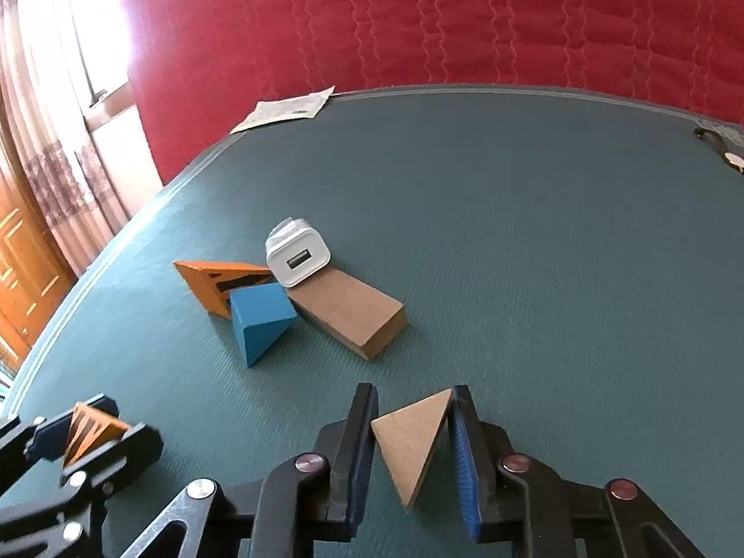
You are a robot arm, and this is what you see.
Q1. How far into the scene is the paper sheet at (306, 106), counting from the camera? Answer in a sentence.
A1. Seen from the camera, the paper sheet at (306, 106) lies at a depth of 17.3 inches.

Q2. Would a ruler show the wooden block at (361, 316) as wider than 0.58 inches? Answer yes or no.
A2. Yes.

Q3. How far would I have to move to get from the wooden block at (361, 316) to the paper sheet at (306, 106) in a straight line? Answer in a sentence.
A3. The 3D distance between the wooden block at (361, 316) and the paper sheet at (306, 106) comes to 16.5 inches.

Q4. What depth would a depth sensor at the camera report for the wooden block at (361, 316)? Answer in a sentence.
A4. From the viewpoint of this photo, the wooden block at (361, 316) is 6.0 inches away.

